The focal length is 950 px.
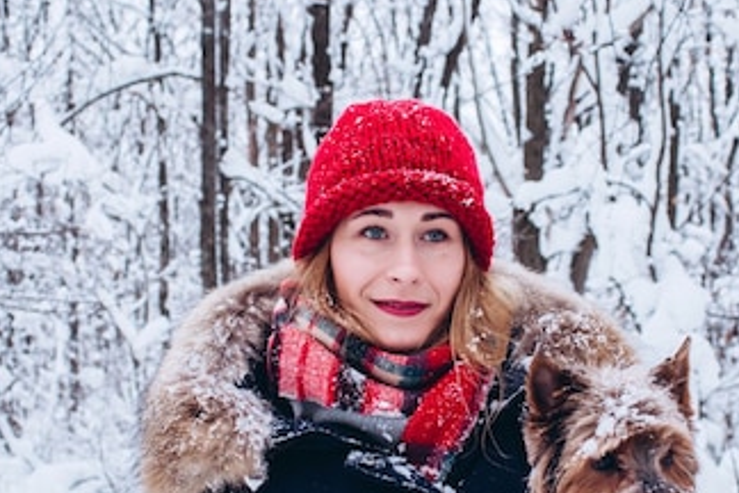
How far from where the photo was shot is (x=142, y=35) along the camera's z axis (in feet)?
45.4

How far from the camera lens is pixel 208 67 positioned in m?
8.26

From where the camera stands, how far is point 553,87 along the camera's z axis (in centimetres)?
814

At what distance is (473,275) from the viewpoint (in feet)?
7.22

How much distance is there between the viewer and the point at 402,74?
434 inches

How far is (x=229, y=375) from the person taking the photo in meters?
2.00

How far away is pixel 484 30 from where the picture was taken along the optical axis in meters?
10.9

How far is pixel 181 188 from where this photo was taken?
16.0m

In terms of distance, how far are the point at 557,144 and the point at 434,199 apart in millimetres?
5747

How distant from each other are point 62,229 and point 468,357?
12.7 ft

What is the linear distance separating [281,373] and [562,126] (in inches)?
221

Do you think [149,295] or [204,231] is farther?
[149,295]

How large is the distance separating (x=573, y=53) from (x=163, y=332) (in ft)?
15.1

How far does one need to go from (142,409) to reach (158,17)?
10.3m

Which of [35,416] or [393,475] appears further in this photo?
[35,416]

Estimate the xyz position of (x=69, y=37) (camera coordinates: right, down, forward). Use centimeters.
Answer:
(-261, -180, 856)

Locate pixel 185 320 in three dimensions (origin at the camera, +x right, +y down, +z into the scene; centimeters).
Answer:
(-44, 18, 227)

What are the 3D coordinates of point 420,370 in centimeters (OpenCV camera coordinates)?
(11, 27, 207)

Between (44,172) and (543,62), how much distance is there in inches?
152

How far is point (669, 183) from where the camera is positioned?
7.51m

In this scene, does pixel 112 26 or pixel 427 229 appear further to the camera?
pixel 112 26

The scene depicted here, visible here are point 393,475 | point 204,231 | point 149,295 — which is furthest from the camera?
point 149,295

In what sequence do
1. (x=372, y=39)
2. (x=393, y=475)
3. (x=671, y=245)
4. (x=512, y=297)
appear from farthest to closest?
(x=372, y=39) > (x=671, y=245) > (x=512, y=297) > (x=393, y=475)
